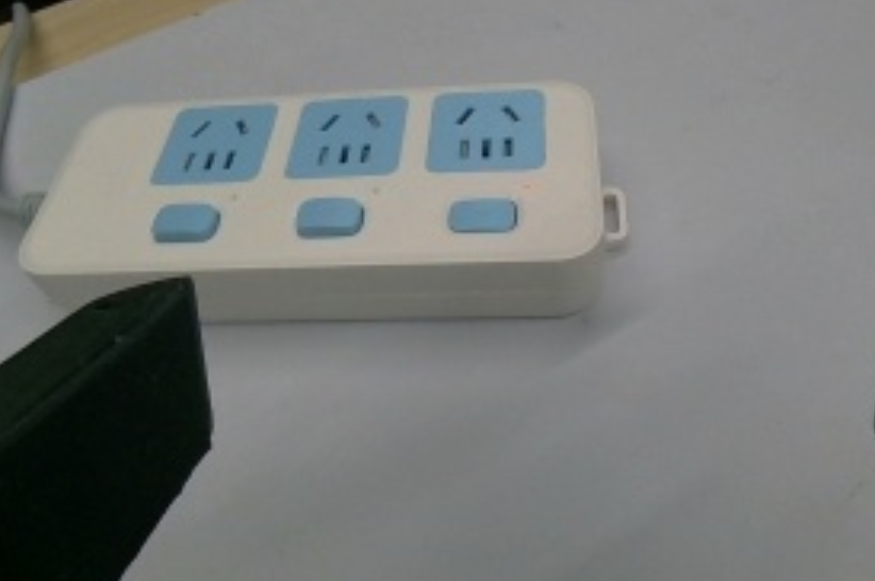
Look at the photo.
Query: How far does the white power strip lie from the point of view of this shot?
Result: 19.1 cm.
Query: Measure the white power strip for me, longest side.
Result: 17.5 cm.
